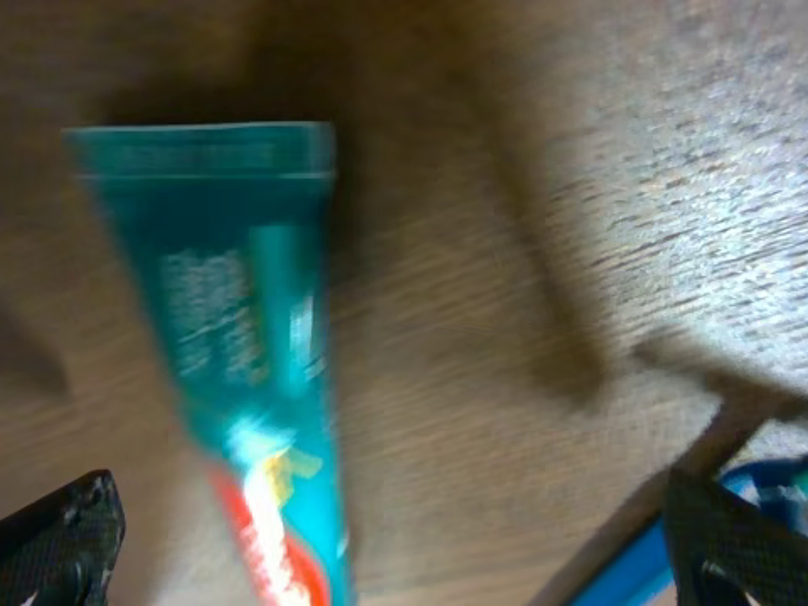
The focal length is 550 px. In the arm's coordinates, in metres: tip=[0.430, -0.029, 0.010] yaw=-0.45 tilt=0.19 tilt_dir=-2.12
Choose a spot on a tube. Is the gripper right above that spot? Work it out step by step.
Tube: at (249, 337)
Where the gripper would land: (380, 419)
Error right in the image ≈ -0.019 m
Error up in the image ≈ 0.032 m
Image right, in the arm's axes = (cos(yaw), sin(yaw)) = (cos(-0.45), sin(-0.45)) = (0.900, -0.435)
Image up, in the arm's axes = (-sin(yaw), cos(yaw)) = (0.435, 0.900)
Move = error right × image right + error up × image up = -0.019 × (0.900, -0.435) + 0.032 × (0.435, 0.900) = (-0.003, 0.037) m
Target = tip + move = (0.430, -0.029) + (-0.003, 0.037) = (0.427, 0.008) m
Length of the move = √((-0.003)² + 0.037²) = 0.037 m
Lined up (within 0.02 m)? 0.037 ≥ 0.02, so no
